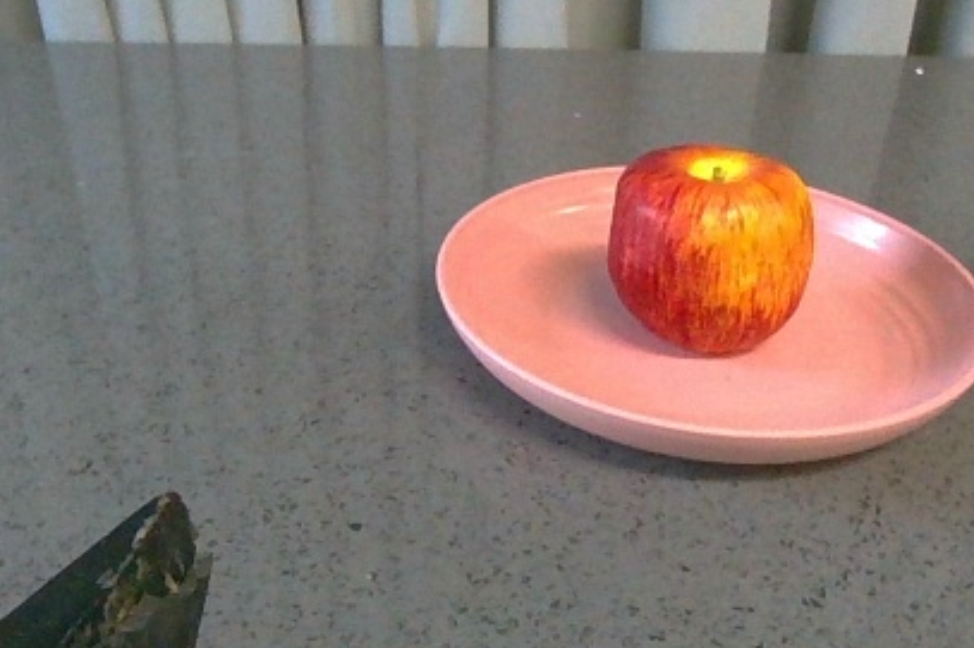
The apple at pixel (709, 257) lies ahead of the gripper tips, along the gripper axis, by 18 cm.
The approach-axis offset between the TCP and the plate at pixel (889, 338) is 21 cm.
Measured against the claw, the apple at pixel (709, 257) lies right.
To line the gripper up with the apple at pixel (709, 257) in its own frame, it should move 6 cm right and 6 cm down.
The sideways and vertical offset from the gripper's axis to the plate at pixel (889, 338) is 13 cm right and 11 cm down.
